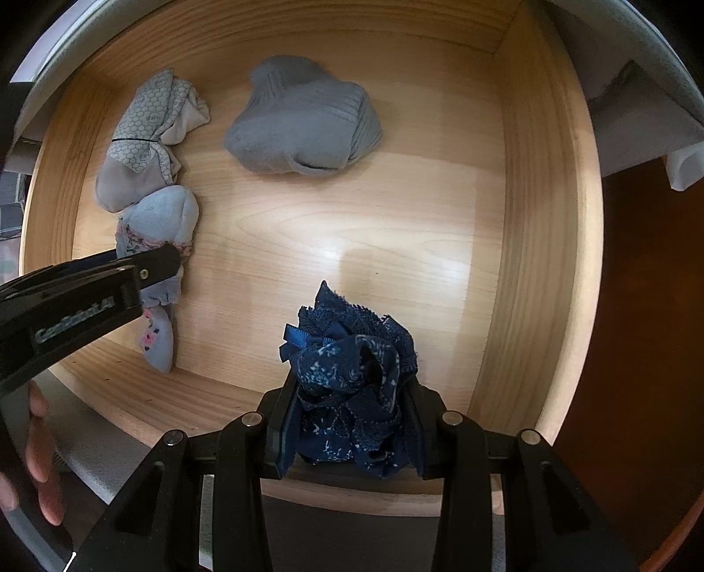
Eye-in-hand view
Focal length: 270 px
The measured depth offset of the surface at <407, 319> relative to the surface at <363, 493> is 6.8 cm.
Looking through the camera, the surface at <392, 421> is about 8.2 cm away.
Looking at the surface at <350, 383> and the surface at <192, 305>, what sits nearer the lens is the surface at <350, 383>.
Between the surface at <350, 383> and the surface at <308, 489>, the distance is 5.8 cm.
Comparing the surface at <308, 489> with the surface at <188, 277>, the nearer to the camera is the surface at <308, 489>.
